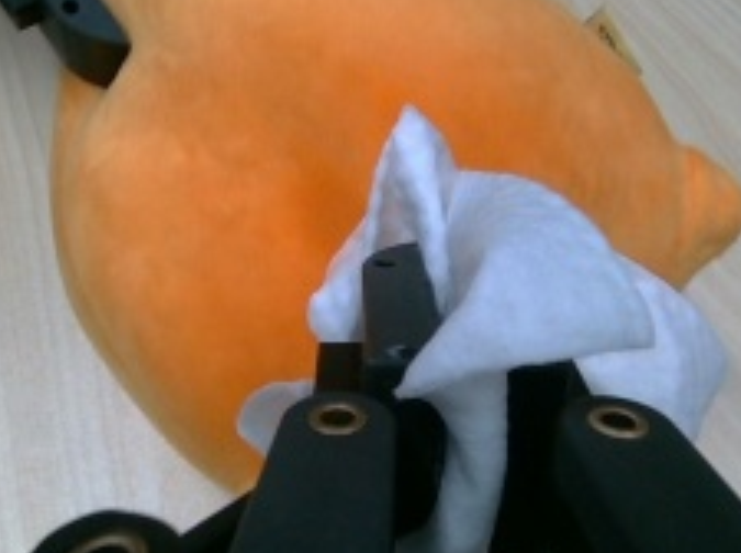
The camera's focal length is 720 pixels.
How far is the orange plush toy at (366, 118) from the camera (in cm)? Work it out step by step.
Actual size: about 10.5 cm
Opposite edges: (60, 259), (578, 21)
Size in the image = sqrt((578 - 60)^2 + (259 - 21)^2) = 570 px
Distance = focal length * actual size / size in the image = 720 * 10.5 / 570 = 13.3 cm
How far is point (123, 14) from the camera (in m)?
0.143
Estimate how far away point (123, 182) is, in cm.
12.9
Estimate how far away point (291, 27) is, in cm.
13.0
